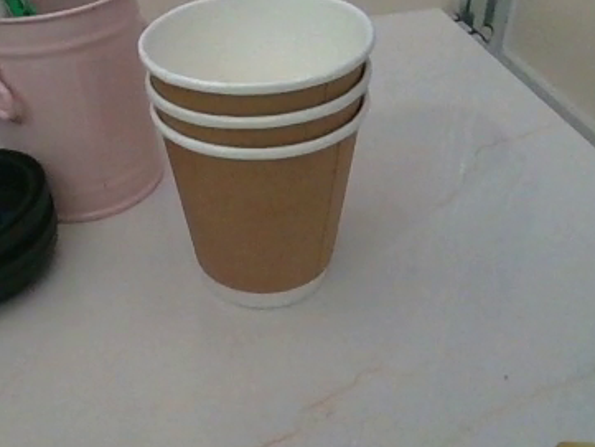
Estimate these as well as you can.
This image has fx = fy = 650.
[request] If I'm looking through this camera, how far away is the spot at pixel <554, 126>? Measure in millimetres. A rough figure will do.
[reply] Approximately 423 mm
[request] If I'm looking through this camera, how far away is the spot at pixel <117, 239>? Measure in millimetres. A rough figure will do.
[reply] Approximately 333 mm
[request] If I'm looking through this camera, how far away is the spot at pixel <20, 149>? Measure in millimetres. A rough figure will do.
[reply] Approximately 319 mm
[request] If I'm looking through this camera, how far away is the spot at pixel <447, 112>? Measure in millimetres. A rough figure will do.
[reply] Approximately 437 mm
[request] If I'm looking through this camera, how far away is the spot at pixel <252, 149>? Measure in millimetres. A rough figure will do.
[reply] Approximately 230 mm
